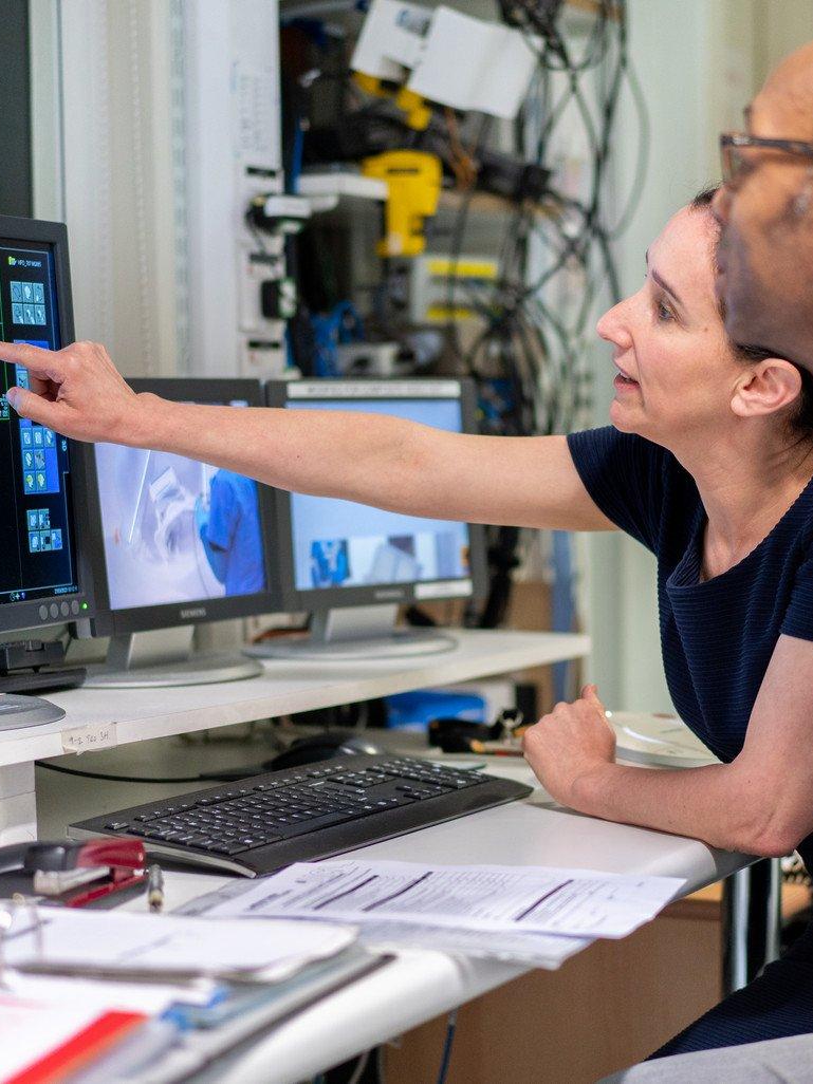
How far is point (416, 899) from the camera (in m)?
1.267
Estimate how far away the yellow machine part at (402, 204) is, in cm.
276.2
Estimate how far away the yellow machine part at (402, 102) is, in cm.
277.7
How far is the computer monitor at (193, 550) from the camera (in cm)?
194.4
